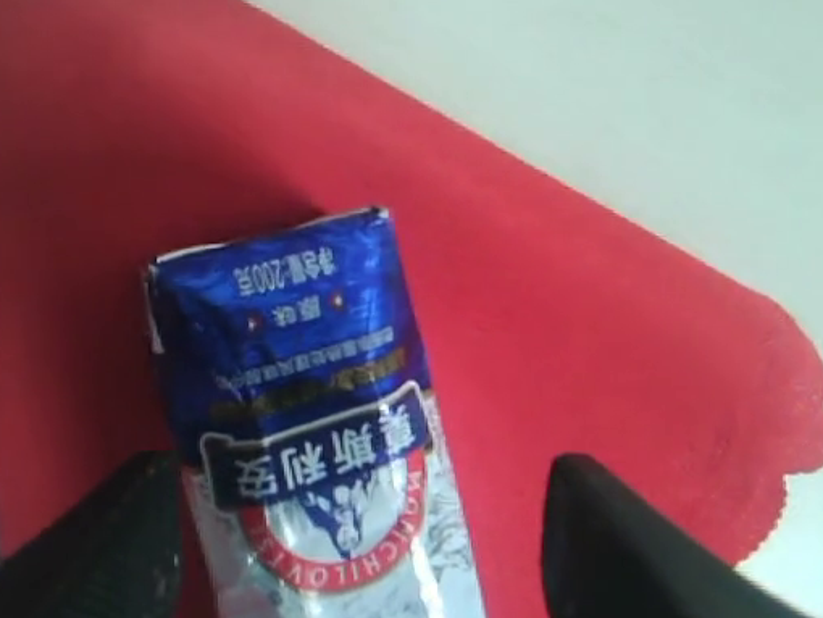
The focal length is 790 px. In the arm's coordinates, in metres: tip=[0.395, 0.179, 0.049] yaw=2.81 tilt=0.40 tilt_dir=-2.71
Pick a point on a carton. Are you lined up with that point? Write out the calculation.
Carton: at (317, 420)
Spot straight below the gripper: (322, 463)
Offset right in the picture: about 0.000 m
Offset up in the picture: about 0.007 m
Picture right, in the arm's axes = (cos(yaw), sin(yaw)) = (cos(2.81), sin(2.81)) = (-0.946, 0.326)
Picture up, in the arm's axes = (-sin(yaw), cos(yaw)) = (-0.326, -0.946)
Move = offset right * picture right + offset up * picture up = 0.000 * (-0.946, 0.326) + 0.007 * (-0.326, -0.946) = (-0.002, -0.007) m
Goal = tip + move = (0.395, 0.179) + (-0.002, -0.007) = (0.393, 0.172) m
Distance to move = sqrt((-0.002)^2 + (-0.007)^2) = 0.007 m
Lined up (within 0.02 m)? 0.007 < 0.02, so yes
